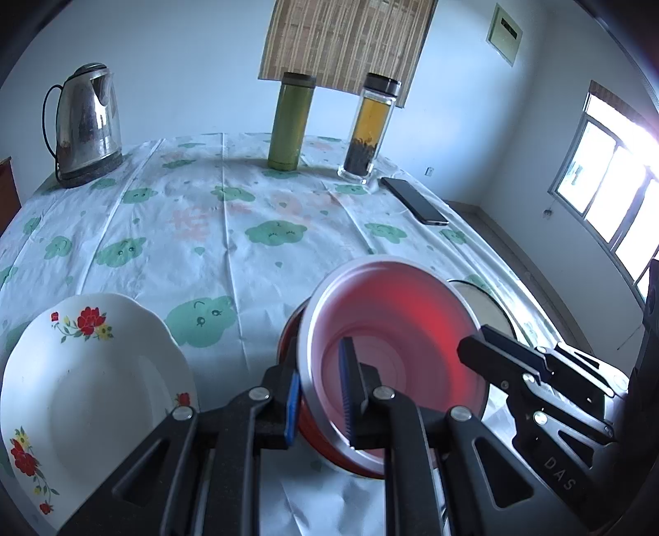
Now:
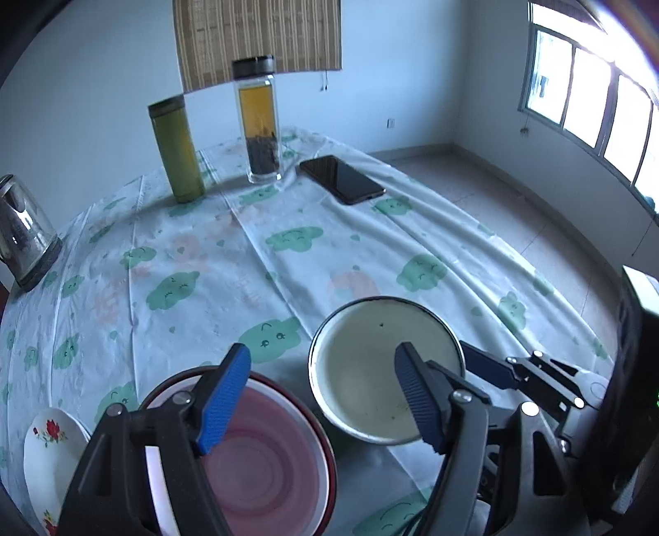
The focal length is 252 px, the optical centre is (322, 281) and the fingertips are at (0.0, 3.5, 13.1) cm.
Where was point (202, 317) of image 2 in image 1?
[311, 263]
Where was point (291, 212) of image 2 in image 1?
[380, 212]
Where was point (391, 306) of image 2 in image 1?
[473, 292]
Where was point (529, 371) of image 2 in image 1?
[560, 360]
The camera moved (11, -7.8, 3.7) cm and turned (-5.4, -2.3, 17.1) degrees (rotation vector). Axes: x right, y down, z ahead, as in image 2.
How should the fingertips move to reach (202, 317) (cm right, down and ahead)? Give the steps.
In image 1: (311, 263)
Lens distortion: too large to triangulate
Estimated depth: about 22.9 cm
Right of the camera: about -11.9 cm
Down from the camera: about 3.5 cm
From the fingertips = (right, down, depth) - fingertips = (-11.9, 3.5, 22.9) - (0.0, 3.5, 13.1) = (-11.9, 0.0, 9.8) cm
Between the fingers? no
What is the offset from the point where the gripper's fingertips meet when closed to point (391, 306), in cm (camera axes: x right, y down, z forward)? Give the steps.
In image 1: (473, 292)
Lens distortion: too large to triangulate
Estimated depth: about 18.6 cm
Right of the camera: about 5.3 cm
Down from the camera: about 1.8 cm
From the fingertips = (right, down, depth) - fingertips = (5.3, 1.8, 18.6) - (0.0, 3.5, 13.1) = (5.3, -1.7, 5.5) cm
Between the fingers? no
